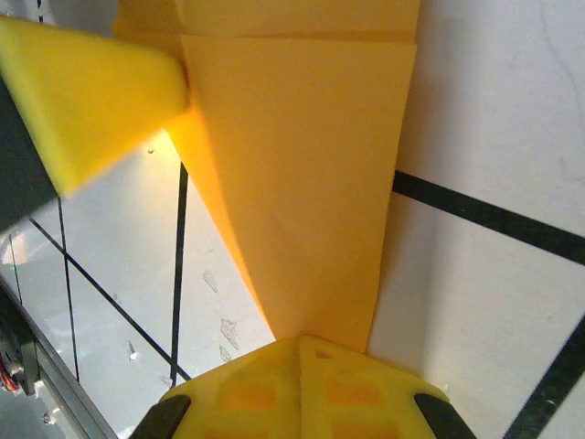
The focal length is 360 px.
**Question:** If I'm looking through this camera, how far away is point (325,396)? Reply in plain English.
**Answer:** Around 2.5 inches.

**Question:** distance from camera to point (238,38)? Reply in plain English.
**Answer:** Roughly 3.2 inches.

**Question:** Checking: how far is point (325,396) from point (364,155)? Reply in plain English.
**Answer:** 1.8 inches or so.

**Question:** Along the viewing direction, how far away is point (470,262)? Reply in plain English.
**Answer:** Roughly 2.5 inches.

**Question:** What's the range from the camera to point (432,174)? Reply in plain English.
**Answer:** That's 2.5 inches.

